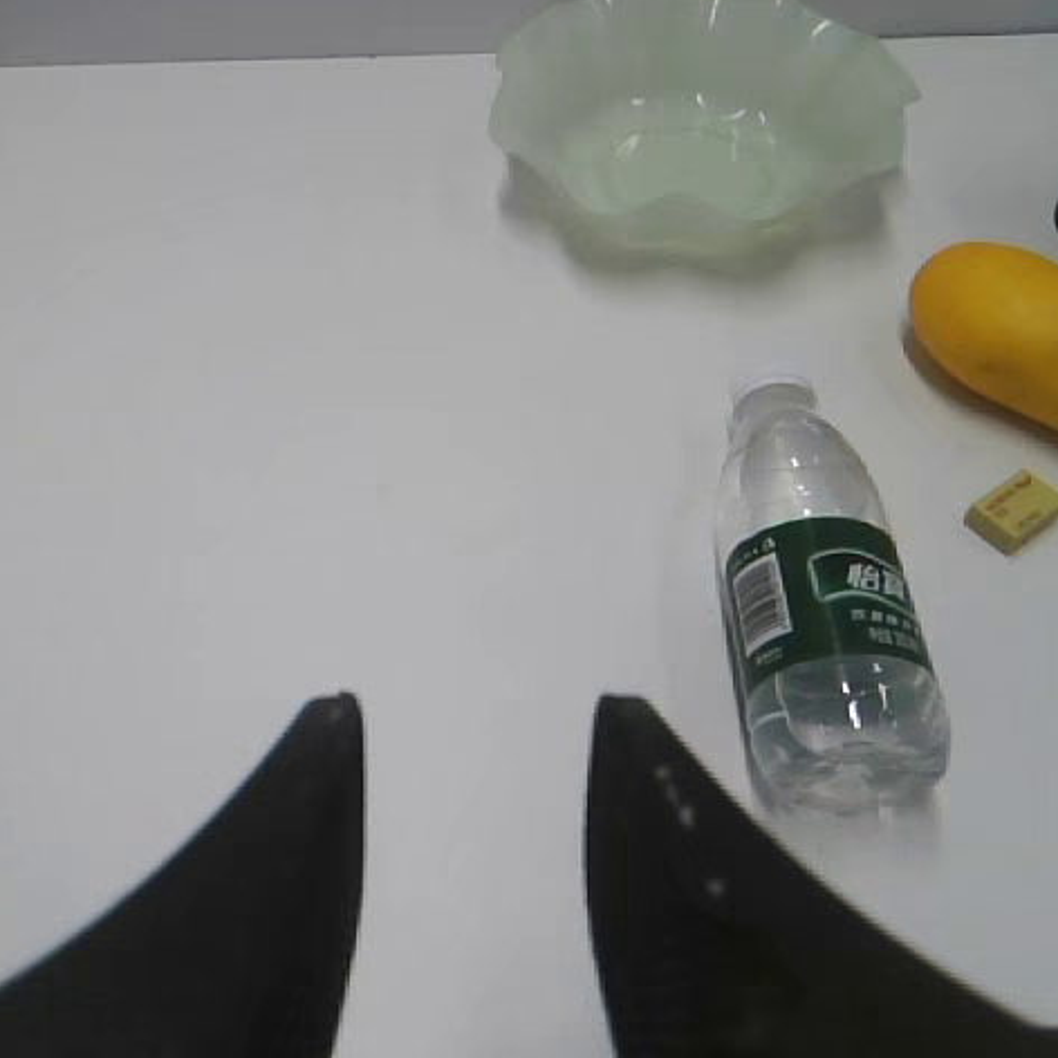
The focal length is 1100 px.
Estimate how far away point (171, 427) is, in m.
0.487
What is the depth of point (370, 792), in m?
0.374
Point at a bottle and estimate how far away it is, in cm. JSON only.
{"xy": [843, 716], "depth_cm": 33.7}
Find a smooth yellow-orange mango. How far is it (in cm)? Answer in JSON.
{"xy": [1018, 328], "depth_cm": 45.2}
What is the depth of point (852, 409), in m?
0.484
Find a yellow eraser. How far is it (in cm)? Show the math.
Pixel: (1009, 518)
Opposite edges: (982, 537), (1047, 485)
Apparent span = √((1047 − 982)² + (537 − 485)²) = 83 px
True span ≈ 3.4 cm
Depth = focal length × true span / apparent span = 1100 × 3.4 / 83 = 45.1 cm
